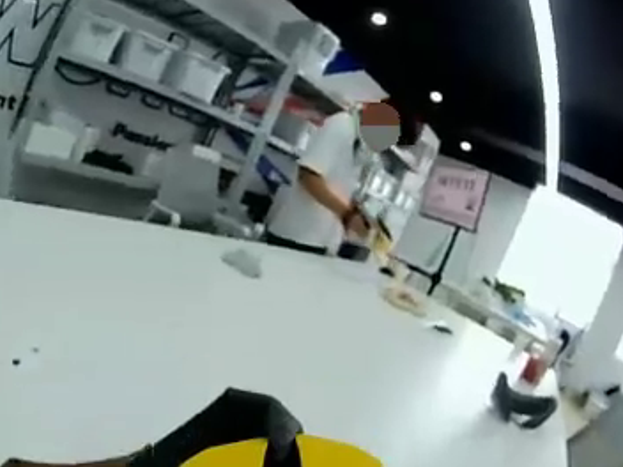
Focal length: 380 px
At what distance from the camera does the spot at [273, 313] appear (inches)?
Maybe 28.7 in.
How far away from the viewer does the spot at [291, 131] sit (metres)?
Roughly 2.944 m.
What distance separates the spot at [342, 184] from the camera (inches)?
I'd say 60.7 in.
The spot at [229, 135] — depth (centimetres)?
Depth: 305.7 cm.
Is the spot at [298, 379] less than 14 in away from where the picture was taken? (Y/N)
N
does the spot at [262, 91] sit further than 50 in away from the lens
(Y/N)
Y
